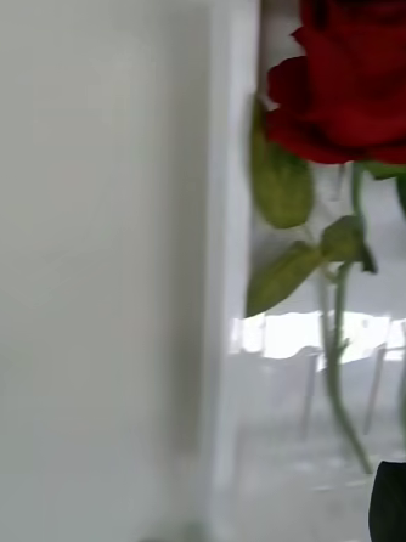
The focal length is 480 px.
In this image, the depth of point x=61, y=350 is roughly 29 cm.
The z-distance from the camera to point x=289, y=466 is 37 cm.
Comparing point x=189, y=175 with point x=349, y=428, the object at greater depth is point x=349, y=428.
